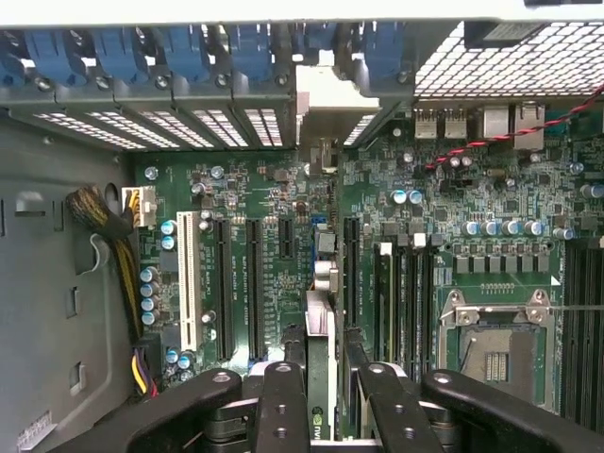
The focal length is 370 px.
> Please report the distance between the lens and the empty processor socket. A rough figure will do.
In this image, the depth of the empty processor socket is roughly 24 cm.
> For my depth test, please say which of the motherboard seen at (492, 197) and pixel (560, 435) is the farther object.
Between the motherboard seen at (492, 197) and pixel (560, 435), the one lying at greater depth is the motherboard seen at (492, 197).
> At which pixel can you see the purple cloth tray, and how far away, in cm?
I can't find the purple cloth tray in this picture.
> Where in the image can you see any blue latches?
(190, 46)
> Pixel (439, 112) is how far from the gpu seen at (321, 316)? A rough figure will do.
The 3D distance between the gpu seen at (321, 316) and pixel (439, 112) comes to 15 cm.
